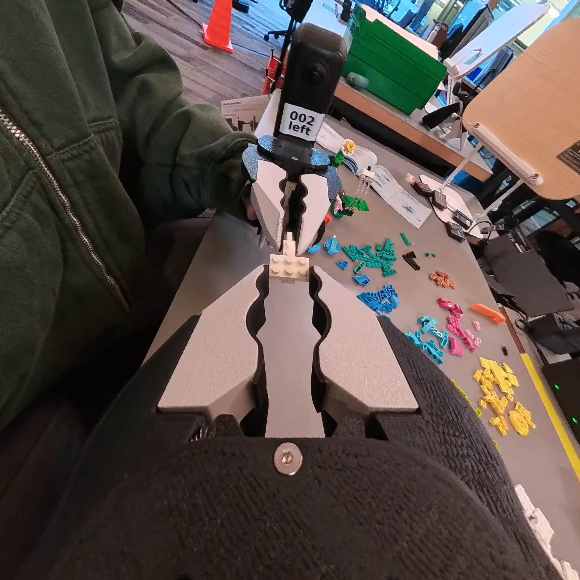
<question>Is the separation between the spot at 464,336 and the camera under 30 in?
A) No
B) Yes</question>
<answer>B</answer>
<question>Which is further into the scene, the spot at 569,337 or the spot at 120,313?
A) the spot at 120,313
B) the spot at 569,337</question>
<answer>B</answer>
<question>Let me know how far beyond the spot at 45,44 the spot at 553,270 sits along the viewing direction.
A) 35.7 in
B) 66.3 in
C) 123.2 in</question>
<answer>B</answer>
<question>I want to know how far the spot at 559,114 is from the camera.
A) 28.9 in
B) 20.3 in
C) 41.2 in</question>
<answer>B</answer>
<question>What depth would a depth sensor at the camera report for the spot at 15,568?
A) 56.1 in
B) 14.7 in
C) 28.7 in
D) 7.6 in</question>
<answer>D</answer>
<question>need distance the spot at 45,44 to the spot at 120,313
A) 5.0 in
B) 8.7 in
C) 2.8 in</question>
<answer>B</answer>
